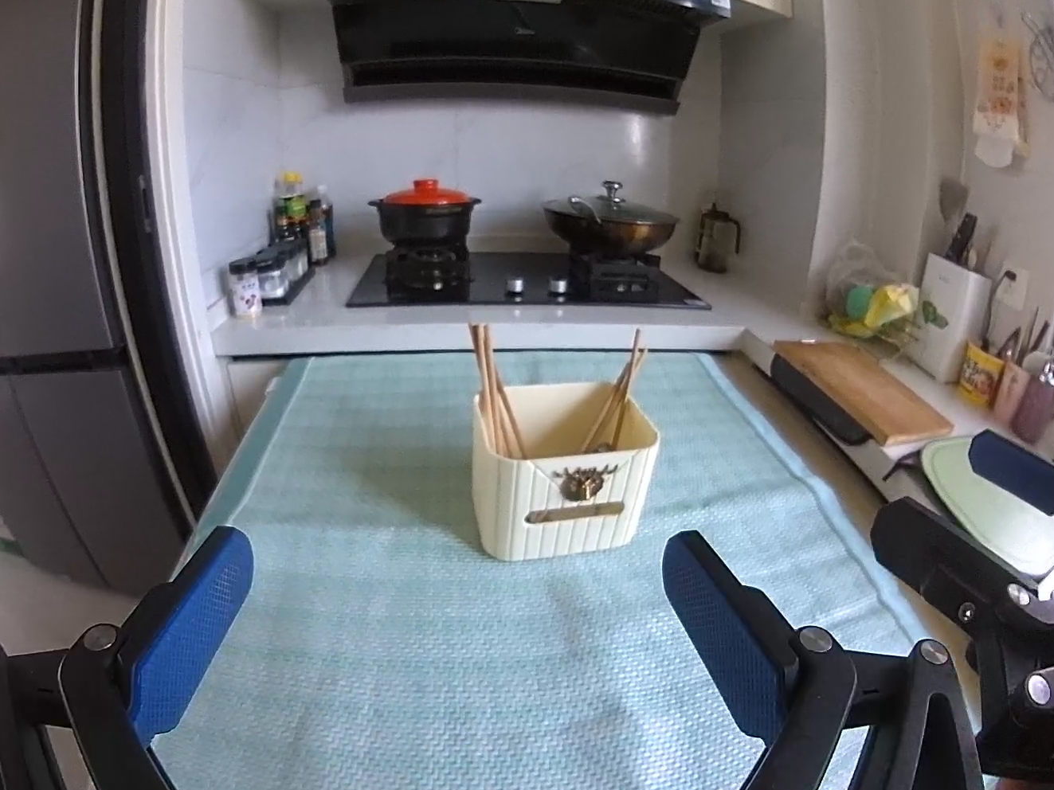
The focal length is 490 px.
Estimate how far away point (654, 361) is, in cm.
83.1
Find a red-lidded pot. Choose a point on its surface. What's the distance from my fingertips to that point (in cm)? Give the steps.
Where the fingertips would meet: at (454, 521), depth ≈ 13.1 cm
Red-lidded pot: at (417, 216), depth ≈ 97.7 cm
Ahead = object depth - fingertip depth = 97.7 - 13.1 = 84.6 cm
Right of the fingertips ≈ -7.9 cm
Down from the fingertips ≈ -40.2 cm
Straight-line distance = √(ahead² + right² + down²) = √(84.6² + (-7.9)² + (-40.2)²) = 94.0 cm
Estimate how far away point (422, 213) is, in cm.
97.3
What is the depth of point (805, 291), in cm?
89.0
